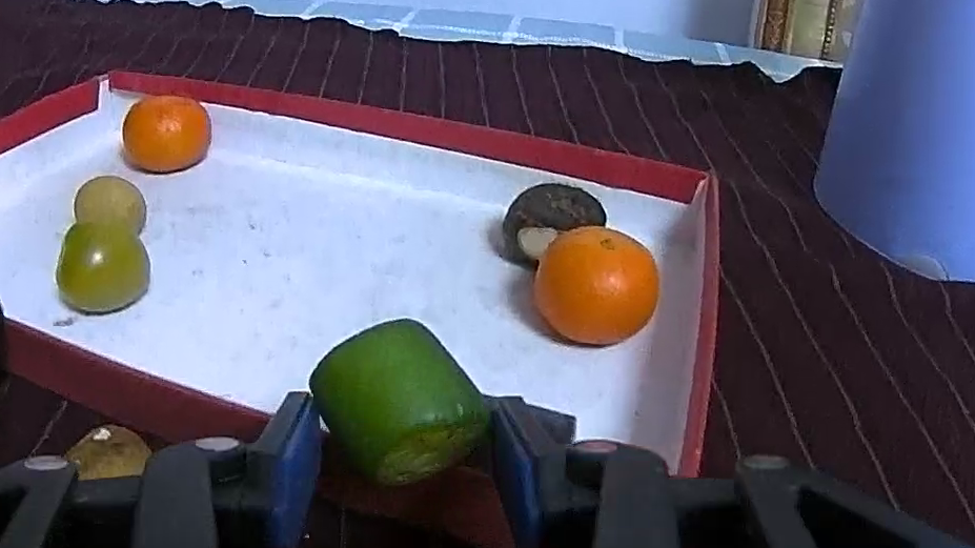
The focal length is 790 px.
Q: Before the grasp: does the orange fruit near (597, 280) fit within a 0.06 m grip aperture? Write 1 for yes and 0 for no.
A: 1
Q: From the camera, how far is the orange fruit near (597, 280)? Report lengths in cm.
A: roughly 24.8 cm
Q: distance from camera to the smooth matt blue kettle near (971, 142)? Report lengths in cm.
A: roughly 28.1 cm
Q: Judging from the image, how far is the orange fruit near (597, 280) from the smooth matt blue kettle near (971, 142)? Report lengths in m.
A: roughly 0.199 m
